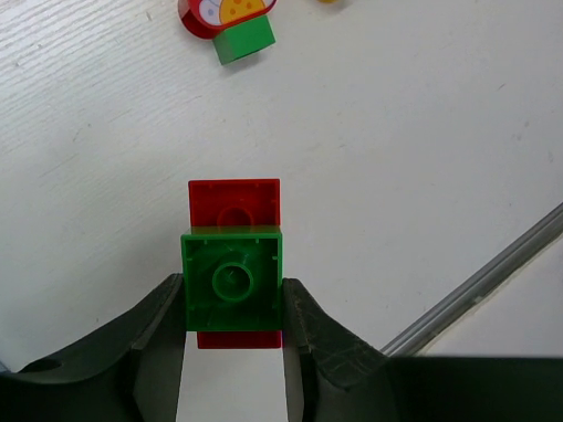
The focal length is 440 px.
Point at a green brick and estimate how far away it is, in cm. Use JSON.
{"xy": [246, 39], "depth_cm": 28.6}
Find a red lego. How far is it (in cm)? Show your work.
Pixel: (233, 202)
Edge pixels: (190, 204), (279, 202)
Size in the image = sqrt((279 - 190)^2 + (204 - 202)^2) = 89 px
Real size: about 3.1 cm
Depth = focal length * real size / size in the image = 440 * 3.1 / 89 = 15.3 cm
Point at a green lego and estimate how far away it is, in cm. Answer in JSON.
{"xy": [232, 282], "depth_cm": 14.2}
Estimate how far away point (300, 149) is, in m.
0.351
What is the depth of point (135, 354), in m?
0.083
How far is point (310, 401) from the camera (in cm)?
7.8
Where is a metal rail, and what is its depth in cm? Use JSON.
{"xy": [524, 256], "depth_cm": 46.9}
